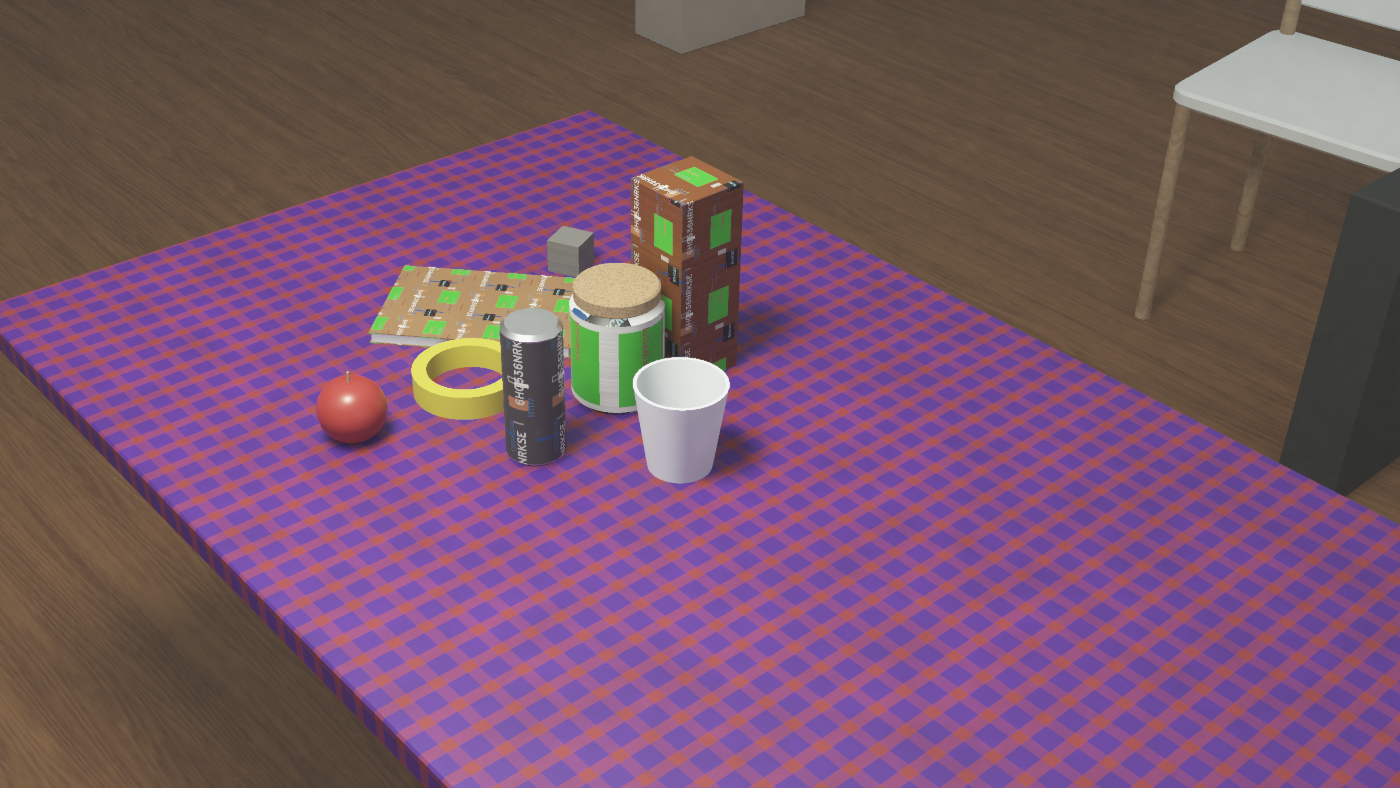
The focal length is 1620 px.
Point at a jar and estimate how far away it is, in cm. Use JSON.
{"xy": [614, 333], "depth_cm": 143.2}
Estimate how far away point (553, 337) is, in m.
1.351
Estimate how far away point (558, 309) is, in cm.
161.8
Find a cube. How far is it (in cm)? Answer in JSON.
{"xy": [570, 251], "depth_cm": 168.2}
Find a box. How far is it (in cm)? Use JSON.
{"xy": [692, 254], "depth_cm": 144.8}
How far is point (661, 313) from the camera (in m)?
1.453
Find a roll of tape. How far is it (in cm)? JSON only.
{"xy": [457, 398], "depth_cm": 146.2}
